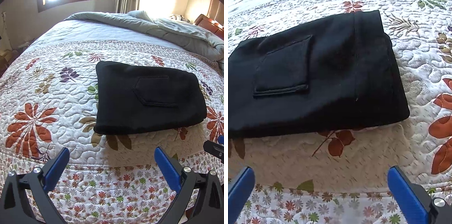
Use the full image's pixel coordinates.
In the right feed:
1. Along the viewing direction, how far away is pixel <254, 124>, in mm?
It's 190 millimeters away.
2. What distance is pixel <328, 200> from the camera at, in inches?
I'd estimate 7.2 inches.
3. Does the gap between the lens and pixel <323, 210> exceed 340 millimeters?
no
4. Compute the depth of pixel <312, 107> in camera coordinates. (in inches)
Around 7.2 inches.
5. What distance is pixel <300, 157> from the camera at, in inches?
Approximately 8.3 inches.
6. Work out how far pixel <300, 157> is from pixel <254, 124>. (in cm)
They're about 7.5 centimeters apart.
